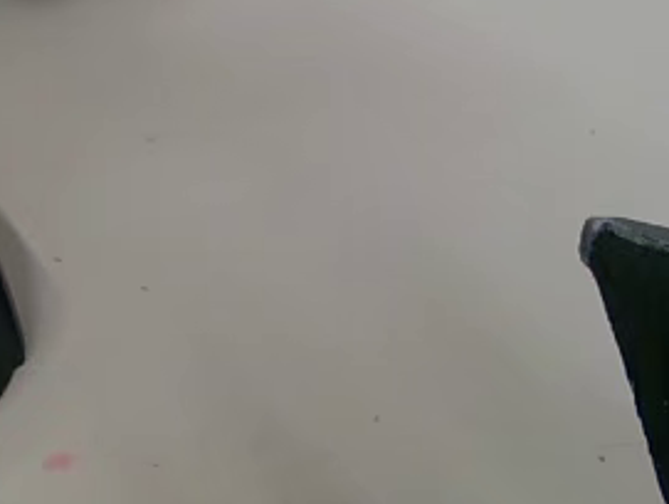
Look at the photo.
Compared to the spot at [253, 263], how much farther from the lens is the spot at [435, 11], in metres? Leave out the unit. 0.12
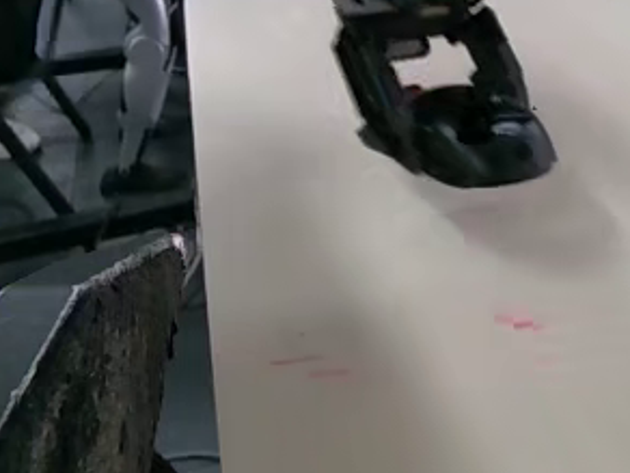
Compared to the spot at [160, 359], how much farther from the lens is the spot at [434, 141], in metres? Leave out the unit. 0.32
